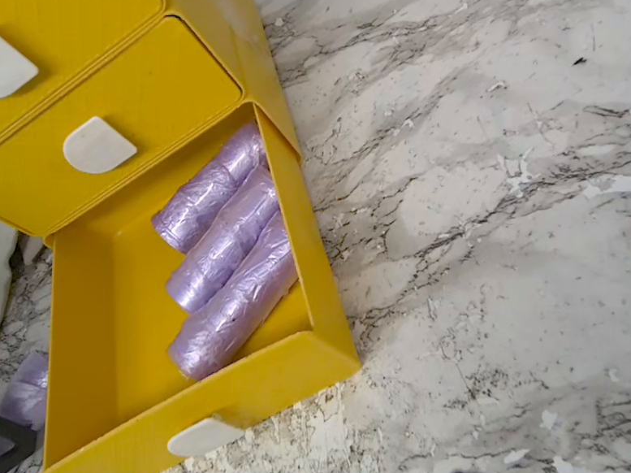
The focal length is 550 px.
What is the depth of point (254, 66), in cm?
40.1
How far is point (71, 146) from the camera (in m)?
0.331
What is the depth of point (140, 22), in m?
0.294
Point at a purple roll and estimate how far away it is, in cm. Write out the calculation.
Position in the image: (216, 331)
Endpoints: (182, 372), (289, 244)
Size in pixels = √((289 - 182)² + (372 - 244)²) = 167 px
Physical size ≈ 9.6 cm
Depth = focal length · physical size / size in pixels = 550 · 9.6 / 167 = 31.6 cm
